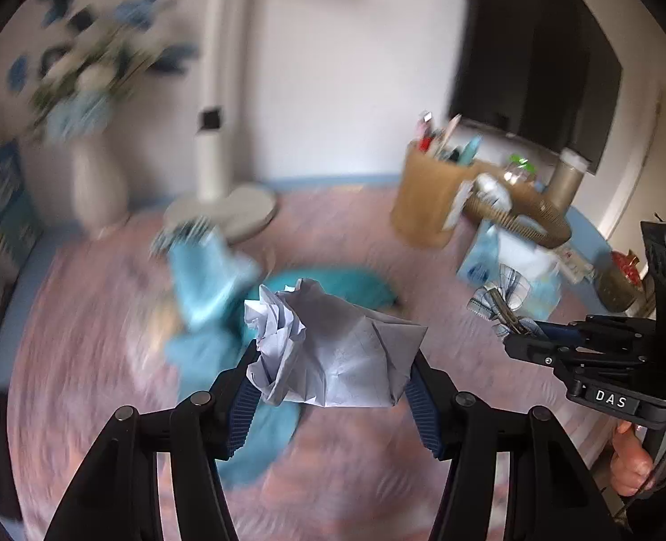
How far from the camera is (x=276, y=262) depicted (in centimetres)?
29.1

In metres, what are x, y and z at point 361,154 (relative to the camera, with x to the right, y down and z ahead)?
(0.054, -0.222, 0.491)

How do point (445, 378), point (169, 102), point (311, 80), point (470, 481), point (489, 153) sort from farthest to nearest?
point (489, 153) → point (311, 80) → point (169, 102) → point (445, 378) → point (470, 481)

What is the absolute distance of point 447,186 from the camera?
11.20 inches

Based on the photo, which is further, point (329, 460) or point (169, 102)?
point (169, 102)

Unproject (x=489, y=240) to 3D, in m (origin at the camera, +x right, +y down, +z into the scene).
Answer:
(0.182, -0.036, 0.282)

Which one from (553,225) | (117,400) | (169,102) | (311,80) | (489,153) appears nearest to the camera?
(117,400)

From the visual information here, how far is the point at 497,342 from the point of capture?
244mm

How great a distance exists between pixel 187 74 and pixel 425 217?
395 mm

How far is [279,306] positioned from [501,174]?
22.38 inches

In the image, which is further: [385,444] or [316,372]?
[385,444]

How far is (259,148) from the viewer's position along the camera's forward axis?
0.416 m

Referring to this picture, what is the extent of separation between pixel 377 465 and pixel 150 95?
51.2cm

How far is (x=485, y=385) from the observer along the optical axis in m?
0.206

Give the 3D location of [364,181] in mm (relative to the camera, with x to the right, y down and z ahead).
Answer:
(59, -168, 495)

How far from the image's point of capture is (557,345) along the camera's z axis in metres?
0.130

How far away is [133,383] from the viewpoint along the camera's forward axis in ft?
0.549

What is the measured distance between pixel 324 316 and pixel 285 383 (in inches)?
1.09

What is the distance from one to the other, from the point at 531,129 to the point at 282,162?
55.0 cm

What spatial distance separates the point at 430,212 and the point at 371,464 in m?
0.274

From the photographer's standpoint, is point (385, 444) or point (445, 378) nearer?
point (445, 378)

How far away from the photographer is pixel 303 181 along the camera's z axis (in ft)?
1.528

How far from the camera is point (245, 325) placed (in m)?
0.200
